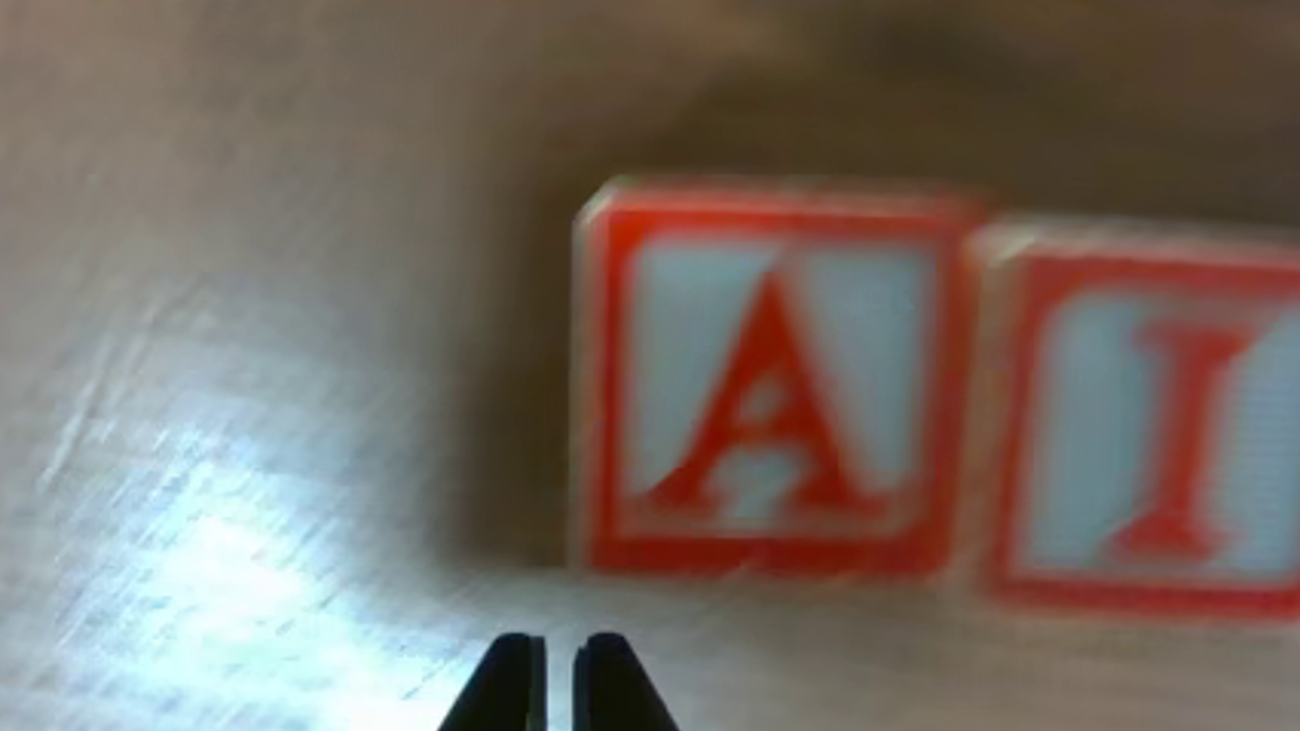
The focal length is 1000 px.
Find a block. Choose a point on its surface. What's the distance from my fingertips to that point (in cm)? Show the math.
Where the fingertips would meet: at (542, 686), depth ≈ 9.5 cm
Block: at (1194, 337), depth ≈ 7.5 cm
Forward = object depth − fingertip depth = 7.5 − 9.5 = -2.0 cm
Right of the fingertips ≈ 5.0 cm
Down from the fingertips ≈ -3.3 cm
Distance = √(forward² + right² + down²) = √((-2.0)² + 5.0² + (-3.3)²) = 6.3 cm
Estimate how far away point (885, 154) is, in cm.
10.3
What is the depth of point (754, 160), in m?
0.103
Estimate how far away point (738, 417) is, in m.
0.078
